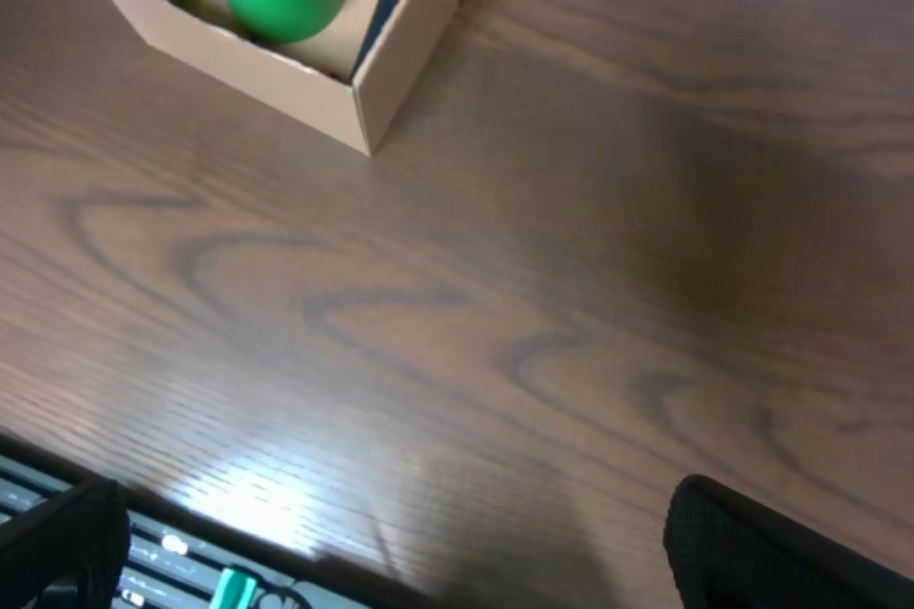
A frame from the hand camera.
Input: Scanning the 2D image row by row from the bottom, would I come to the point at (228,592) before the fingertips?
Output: Yes.
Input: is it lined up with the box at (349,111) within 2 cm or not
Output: No.
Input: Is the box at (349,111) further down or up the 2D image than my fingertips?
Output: Up.
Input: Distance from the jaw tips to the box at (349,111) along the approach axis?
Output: 0.288 m.
